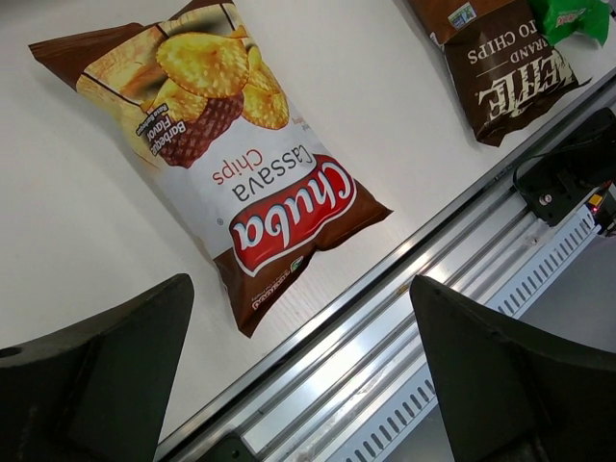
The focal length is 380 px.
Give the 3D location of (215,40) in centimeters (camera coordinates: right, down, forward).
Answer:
(-7.6, -15.5, 29.9)

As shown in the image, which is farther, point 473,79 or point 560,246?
point 560,246

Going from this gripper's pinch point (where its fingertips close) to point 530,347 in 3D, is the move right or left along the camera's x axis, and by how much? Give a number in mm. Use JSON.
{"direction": "right", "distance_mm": 47}

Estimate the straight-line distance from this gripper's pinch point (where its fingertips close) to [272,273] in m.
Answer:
0.166

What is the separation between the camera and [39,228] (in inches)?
12.54

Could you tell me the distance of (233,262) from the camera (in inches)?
12.01

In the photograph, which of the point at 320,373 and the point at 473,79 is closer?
the point at 320,373

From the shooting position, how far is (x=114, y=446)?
0.087 m

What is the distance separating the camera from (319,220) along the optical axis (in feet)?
1.050

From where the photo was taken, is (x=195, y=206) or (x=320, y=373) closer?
(x=195, y=206)

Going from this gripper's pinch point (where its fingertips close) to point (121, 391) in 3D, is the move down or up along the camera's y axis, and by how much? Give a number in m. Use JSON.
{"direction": "down", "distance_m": 0.019}

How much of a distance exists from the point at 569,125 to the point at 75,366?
601mm

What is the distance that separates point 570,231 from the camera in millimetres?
462

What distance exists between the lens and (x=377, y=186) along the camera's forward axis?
40.6 centimetres

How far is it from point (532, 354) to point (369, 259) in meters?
0.320

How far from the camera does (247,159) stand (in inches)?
11.53

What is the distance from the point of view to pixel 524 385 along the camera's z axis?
7.4 centimetres

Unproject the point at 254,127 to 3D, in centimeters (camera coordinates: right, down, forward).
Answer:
(-4.3, -8.5, 29.6)

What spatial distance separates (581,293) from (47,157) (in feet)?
1.950

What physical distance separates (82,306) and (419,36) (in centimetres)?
46.5

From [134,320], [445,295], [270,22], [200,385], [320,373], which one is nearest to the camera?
[134,320]

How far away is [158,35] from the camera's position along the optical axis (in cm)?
28.7

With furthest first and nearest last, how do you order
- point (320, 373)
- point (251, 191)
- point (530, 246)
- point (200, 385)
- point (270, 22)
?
point (530, 246) > point (270, 22) > point (320, 373) > point (200, 385) > point (251, 191)

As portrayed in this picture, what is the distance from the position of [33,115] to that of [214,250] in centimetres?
20.6

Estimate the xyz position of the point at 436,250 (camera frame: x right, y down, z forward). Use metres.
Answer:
(0.140, 0.018, 0.412)

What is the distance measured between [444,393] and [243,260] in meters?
0.208

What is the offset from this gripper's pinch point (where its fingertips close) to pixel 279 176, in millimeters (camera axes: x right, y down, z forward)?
(-22, -66, 152)
